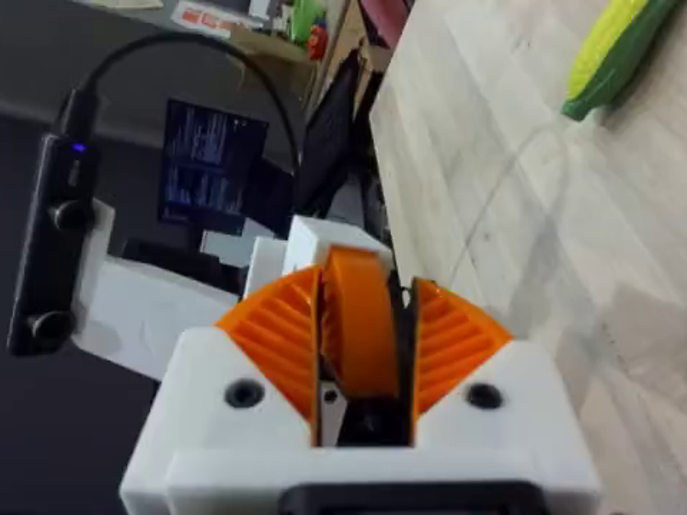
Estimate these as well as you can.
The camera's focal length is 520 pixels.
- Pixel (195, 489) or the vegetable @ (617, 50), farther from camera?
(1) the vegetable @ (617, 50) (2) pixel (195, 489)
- (1)
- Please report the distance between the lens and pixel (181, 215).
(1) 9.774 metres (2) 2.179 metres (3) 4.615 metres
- (2)
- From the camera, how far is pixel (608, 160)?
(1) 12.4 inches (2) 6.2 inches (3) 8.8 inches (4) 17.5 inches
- (1)
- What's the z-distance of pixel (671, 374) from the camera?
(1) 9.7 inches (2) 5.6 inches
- (1)
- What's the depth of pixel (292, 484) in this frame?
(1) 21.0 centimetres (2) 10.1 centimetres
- (2)
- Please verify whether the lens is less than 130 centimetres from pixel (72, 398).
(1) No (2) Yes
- (1)
